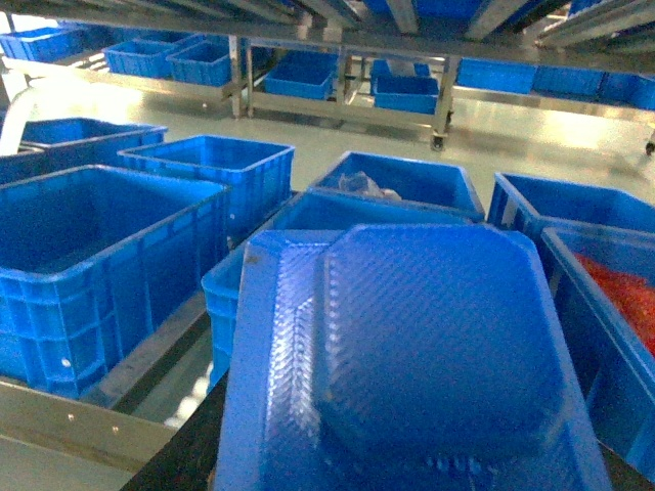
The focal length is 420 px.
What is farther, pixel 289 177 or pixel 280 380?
pixel 289 177

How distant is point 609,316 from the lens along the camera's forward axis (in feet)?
1.476

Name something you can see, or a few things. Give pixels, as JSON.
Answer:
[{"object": "empty blue bin", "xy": [230, 292]}]

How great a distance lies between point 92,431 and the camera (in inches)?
18.88

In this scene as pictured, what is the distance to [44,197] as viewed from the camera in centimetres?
73.6

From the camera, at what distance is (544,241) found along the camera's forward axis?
0.723 m

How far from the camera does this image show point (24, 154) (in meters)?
0.851

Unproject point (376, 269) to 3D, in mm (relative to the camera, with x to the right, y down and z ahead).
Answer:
(7, 3, 79)

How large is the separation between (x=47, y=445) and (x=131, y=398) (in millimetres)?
124

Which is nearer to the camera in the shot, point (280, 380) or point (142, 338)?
point (280, 380)

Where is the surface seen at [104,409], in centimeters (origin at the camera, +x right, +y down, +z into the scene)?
(-26.0, 17.3, 46.0)

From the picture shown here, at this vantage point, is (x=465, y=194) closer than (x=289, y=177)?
Yes

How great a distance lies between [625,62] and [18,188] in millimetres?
1224

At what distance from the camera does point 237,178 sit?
901mm

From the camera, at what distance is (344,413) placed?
2.73 inches

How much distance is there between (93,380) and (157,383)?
0.072 m

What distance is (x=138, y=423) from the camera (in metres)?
0.456

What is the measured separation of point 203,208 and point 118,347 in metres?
0.265
